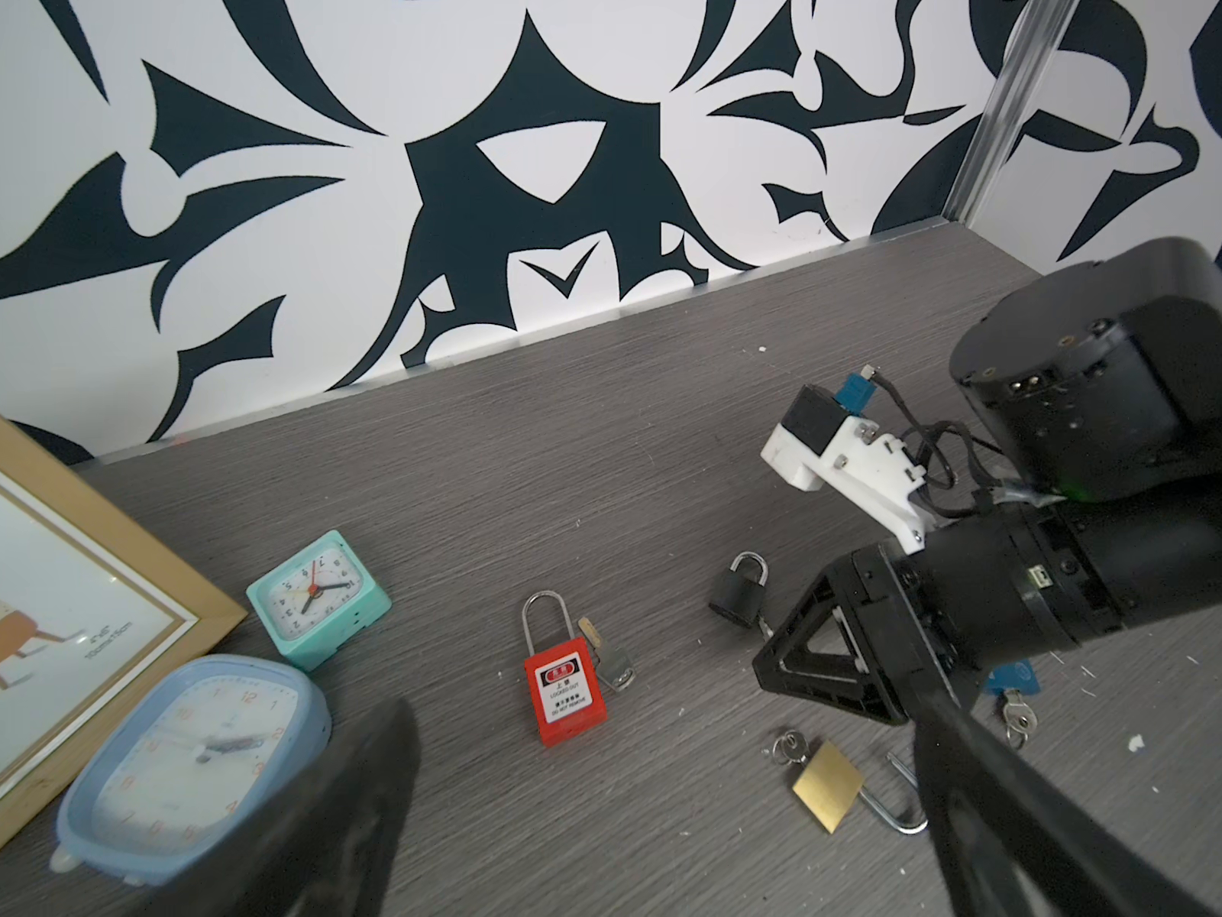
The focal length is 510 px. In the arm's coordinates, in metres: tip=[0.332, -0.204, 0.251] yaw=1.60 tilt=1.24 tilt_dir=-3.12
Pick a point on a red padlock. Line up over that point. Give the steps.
Red padlock: pixel (561, 670)
Going straight down, the gripper lands at: (649, 888)
Gap right in the image ~ -0.053 m
Gap up in the image ~ 0.095 m
Image right, in the arm's axes = (cos(yaw), sin(yaw)) = (cos(1.60), sin(1.60)) = (-0.029, 1.000)
Image up, in the arm's axes = (-sin(yaw), cos(yaw)) = (-1.000, -0.029)
Move = gap right * image right + gap up * image up = -0.053 * (-0.029, 1.000) + 0.095 * (-1.000, -0.029) = (-0.093, -0.056) m
Target = tip + move = (0.332, -0.204) + (-0.093, -0.056) = (0.239, -0.260) m
Length of the move = sqrt((-0.093)**2 + (-0.056)**2) = 0.109 m
Already lined up (within 0.02 m)? 0.109 >= 0.02, so no
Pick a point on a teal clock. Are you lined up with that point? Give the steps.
Teal clock: pixel (317, 597)
Going straight down, the gripper lands at: (649, 888)
Gap right in the image ~ -0.212 m
Gap up in the image ~ 0.134 m
Image right, in the arm's axes = (cos(yaw), sin(yaw)) = (cos(1.60), sin(1.60)) = (-0.029, 1.000)
Image up, in the arm's axes = (-sin(yaw), cos(yaw)) = (-1.000, -0.029)
Move = gap right * image right + gap up * image up = -0.212 * (-0.029, 1.000) + 0.134 * (-1.000, -0.029) = (-0.128, -0.216) m
Target = tip + move = (0.332, -0.204) + (-0.128, -0.216) = (0.204, -0.420) m
Length of the move = sqrt((-0.128)**2 + (-0.216)**2) = 0.251 m
Lined up (within 0.02 m)? 0.251 >= 0.02, so no
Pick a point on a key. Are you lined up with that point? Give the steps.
Key: pixel (1019, 717)
Going straight down, the gripper lands at: (649, 888)
Gap right in the image ~ 0.226 m
Gap up in the image ~ 0.072 m
Image right, in the arm's axes = (cos(yaw), sin(yaw)) = (cos(1.60), sin(1.60)) = (-0.029, 1.000)
Image up, in the arm's axes = (-sin(yaw), cos(yaw)) = (-1.000, -0.029)
Move = gap right * image right + gap up * image up = 0.226 * (-0.029, 1.000) + 0.072 * (-1.000, -0.029) = (-0.079, 0.224) m
Target = tip + move = (0.332, -0.204) + (-0.079, 0.224) = (0.253, 0.020) m
Length of the move = sqrt((-0.079)**2 + 0.224**2) = 0.238 m
Lined up (within 0.02 m)? 0.238 >= 0.02, so no
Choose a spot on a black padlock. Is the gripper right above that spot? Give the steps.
Black padlock: pixel (735, 600)
Going straight down, the gripper lands at: (649, 888)
Gap right in the image ~ 0.058 m
Gap up in the image ~ 0.141 m
Image right, in the arm's axes = (cos(yaw), sin(yaw)) = (cos(1.60), sin(1.60)) = (-0.029, 1.000)
Image up, in the arm's axes = (-sin(yaw), cos(yaw)) = (-1.000, -0.029)
Move = gap right * image right + gap up * image up = 0.058 * (-0.029, 1.000) + 0.141 * (-1.000, -0.029) = (-0.143, 0.054) m
Target = tip + move = (0.332, -0.204) + (-0.143, 0.054) = (0.189, -0.150) m
Length of the move = sqrt((-0.143)**2 + 0.054**2) = 0.153 m
Lined up (within 0.02 m)? 0.153 >= 0.02, so no
